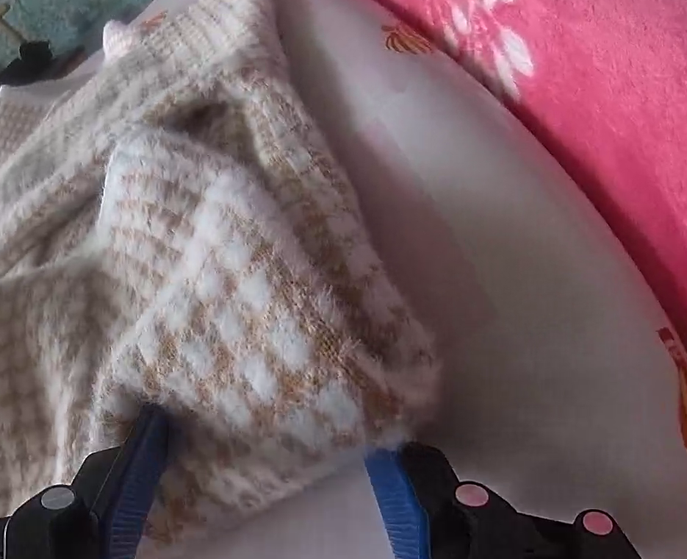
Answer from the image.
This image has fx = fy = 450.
- range to pixel x=167, y=354: 10.6 cm.
- more remote of pixel x=57, y=312 and pixel x=40, y=226: Pixel x=40, y=226.
- depth at pixel x=207, y=375: 10.2 cm.
- distance from pixel x=347, y=275 to pixel x=504, y=255: 4.6 cm.
- direct distance pixel x=167, y=354–pixel x=57, y=312: 7.0 cm.
- pixel x=26, y=440 z distance from camera: 13.0 cm.
- pixel x=504, y=255 camera distance: 12.5 cm.
- pixel x=347, y=275 distance from viewpoint: 12.1 cm.
